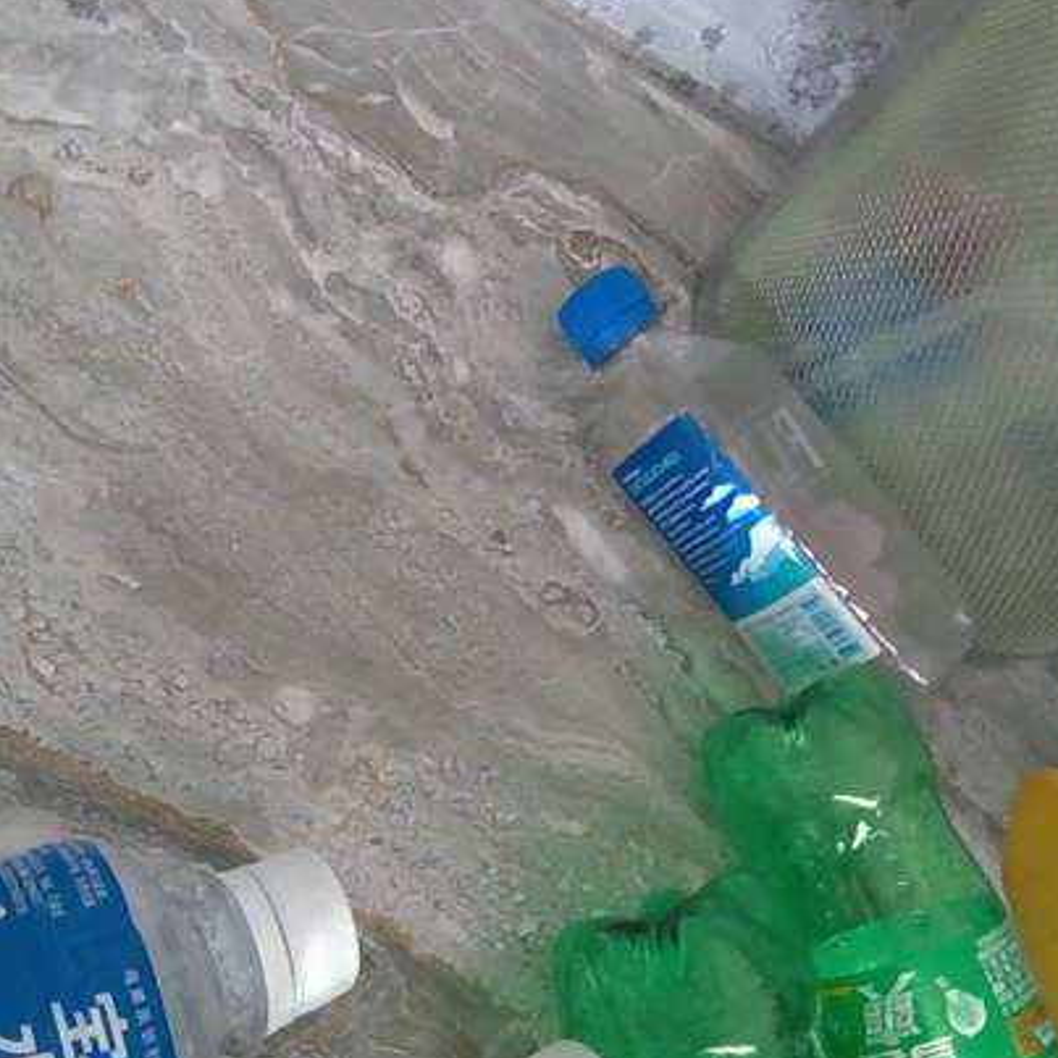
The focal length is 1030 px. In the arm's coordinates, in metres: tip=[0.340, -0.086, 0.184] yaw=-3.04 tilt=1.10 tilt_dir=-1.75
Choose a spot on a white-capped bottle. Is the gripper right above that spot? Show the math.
White-capped bottle: at (145, 972)
Spot straight below the gripper: (183, 967)
Error right in the picture ≈ -0.007 m
Error up in the picture ≈ -0.002 m
Picture right, in the arm's axes = (cos(yaw), sin(yaw)) = (cos(-3.04), sin(-3.04)) = (-0.995, -0.101)
Picture up, in the arm's axes = (-sin(yaw), cos(yaw)) = (0.101, -0.995)
Move = error right · picture right + error up · picture up = -0.007 · (-0.995, -0.101) + (-0.002) · (0.101, -0.995) = (0.007, 0.003) m
Goal = tip + move = (0.340, -0.086) + (0.007, 0.003) = (0.347, -0.083) m
Length of the move = √(0.007² + 0.003²) = 0.008 m
Lined up (within 0.02 m)? 0.008 < 0.02, so yes
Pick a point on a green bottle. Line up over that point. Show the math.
Green bottle: at (849, 920)
Spot straight below the gripper: (183, 967)
Error right in the picture ≈ 0.167 m
Error up in the picture ≈ 0.021 m
Picture right, in the arm's axes = (cos(yaw), sin(yaw)) = (cos(-3.04), sin(-3.04)) = (-0.995, -0.101)
Picture up, in the arm's axes = (-sin(yaw), cos(yaw)) = (0.101, -0.995)
Move = error right · picture right + error up · picture up = 0.167 · (-0.995, -0.101) + 0.021 · (0.101, -0.995) = (-0.164, -0.038) m
Goal = tip + move = (0.340, -0.086) + (-0.164, -0.038) = (0.176, -0.124) m
Length of the move = √((-0.164)² + (-0.038)²) = 0.168 m
Lined up to begin with (within 0.02 m)? 0.168 ≥ 0.02, so no
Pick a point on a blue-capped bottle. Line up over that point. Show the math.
Blue-capped bottle: at (773, 515)
Spot straight below the gripper: (183, 967)
Error right in the picture ≈ 0.154 m
Error up in the picture ≈ 0.128 m
Picture right, in the arm's axes = (cos(yaw), sin(yaw)) = (cos(-3.04), sin(-3.04)) = (-0.995, -0.101)
Picture up, in the arm's axes = (-sin(yaw), cos(yaw)) = (0.101, -0.995)
Move = error right · picture right + error up · picture up = 0.154 · (-0.995, -0.101) + 0.128 · (0.101, -0.995) = (-0.140, -0.143) m
Goal = tip + move = (0.340, -0.086) + (-0.140, -0.143) = (0.200, -0.229) m
Length of the move = √((-0.140)² + (-0.143)²) = 0.200 m
Lined up to begin with (within 0.02 m)? 0.200 ≥ 0.02, so no
